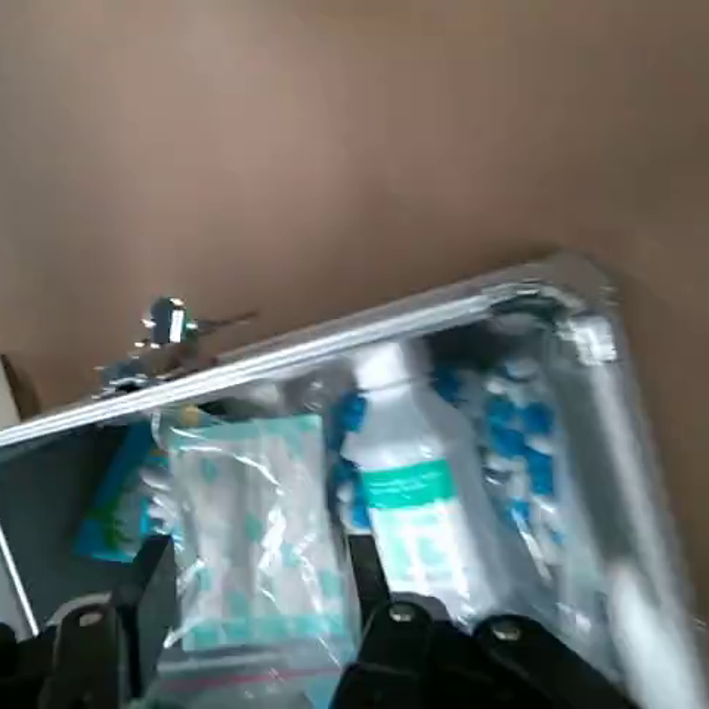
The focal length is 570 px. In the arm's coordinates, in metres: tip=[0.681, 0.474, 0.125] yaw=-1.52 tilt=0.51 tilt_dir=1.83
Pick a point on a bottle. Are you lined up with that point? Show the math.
Bottle: at (406, 495)
Where the gripper would land: (355, 472)
Error right in the picture ≈ 0.021 m
Error up in the picture ≈ -0.003 m
Picture right, in the arm's axes = (cos(yaw), sin(yaw)) = (cos(-1.52), sin(-1.52)) = (0.051, -0.999)
Picture up, in the arm's axes = (-sin(yaw), cos(yaw)) = (0.999, 0.051)
Move = error right × picture right + error up × picture up = 0.021 × (0.051, -0.999) + (-0.003) × (0.999, 0.051) = (-0.002, -0.021) m
New position = tip + move = (0.681, 0.474) + (-0.002, -0.021) = (0.679, 0.453) m
Distance to move = √((-0.002)² + (-0.021)²) = 0.021 m
Lined up (within 0.02 m)? 0.021 ≥ 0.02, so no
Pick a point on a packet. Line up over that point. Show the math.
Packet: at (248, 545)
Where the gripper would land: (355, 472)
Error right in the picture ≈ -0.041 m
Error up in the picture ≈ -0.036 m
Picture right, in the arm's axes = (cos(yaw), sin(yaw)) = (cos(-1.52), sin(-1.52)) = (0.051, -0.999)
Picture up, in the arm's axes = (-sin(yaw), cos(yaw)) = (0.999, 0.051)
Move = error right × picture right + error up × picture up = -0.041 × (0.051, -0.999) + (-0.036) × (0.999, 0.051) = (-0.038, 0.039) m
New position = tip + move = (0.681, 0.474) + (-0.038, 0.039) = (0.643, 0.513) m
Distance to move = √((-0.038)² + 0.039²) = 0.054 m
Lined up before moving (within 0.02 m)? 0.054 ≥ 0.02, so no
